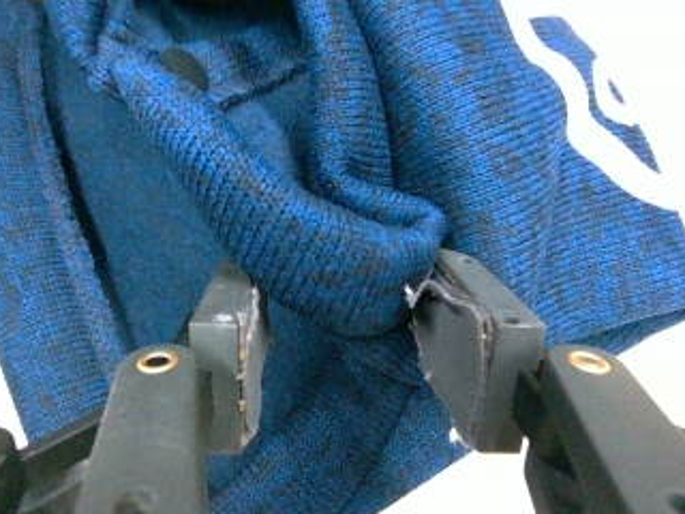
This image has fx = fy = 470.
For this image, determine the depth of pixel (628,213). Roughly 0.13m from the viewpoint.
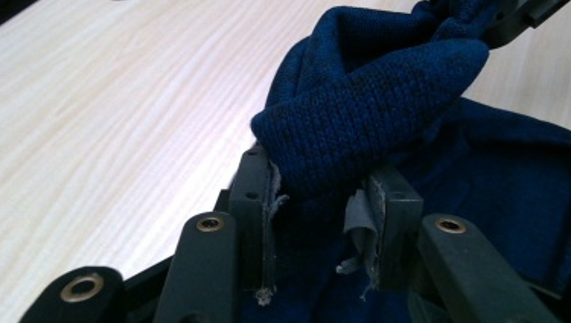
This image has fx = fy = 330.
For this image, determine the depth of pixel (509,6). Roughly 0.13m from the viewpoint.
